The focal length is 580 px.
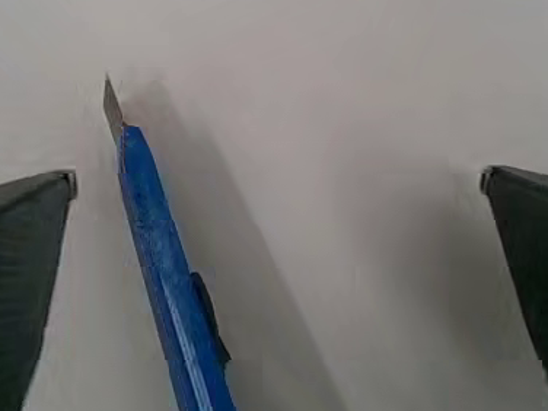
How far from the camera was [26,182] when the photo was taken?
8.8 cm

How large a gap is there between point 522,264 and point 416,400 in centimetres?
2.8

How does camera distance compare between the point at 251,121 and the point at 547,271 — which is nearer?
the point at 547,271

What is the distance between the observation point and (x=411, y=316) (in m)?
0.103

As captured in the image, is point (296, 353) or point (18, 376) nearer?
point (18, 376)

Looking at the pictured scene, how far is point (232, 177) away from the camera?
0.125 metres

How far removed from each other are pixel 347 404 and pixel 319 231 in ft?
0.107

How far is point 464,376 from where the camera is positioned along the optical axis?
3.78 inches

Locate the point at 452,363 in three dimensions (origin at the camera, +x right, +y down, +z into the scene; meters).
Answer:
(0.029, 0.026, 0.098)

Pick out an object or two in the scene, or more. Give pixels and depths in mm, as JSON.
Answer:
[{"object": "cutter", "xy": [175, 312], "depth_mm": 94}]

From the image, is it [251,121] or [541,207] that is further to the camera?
[251,121]

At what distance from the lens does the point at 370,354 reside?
4.06 inches

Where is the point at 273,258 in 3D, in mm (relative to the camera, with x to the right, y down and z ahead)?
(0, 10, 117)

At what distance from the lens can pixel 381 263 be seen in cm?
10.9

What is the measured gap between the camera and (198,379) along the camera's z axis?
3.45 inches

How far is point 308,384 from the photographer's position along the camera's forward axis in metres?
0.105

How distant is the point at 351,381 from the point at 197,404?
0.096ft
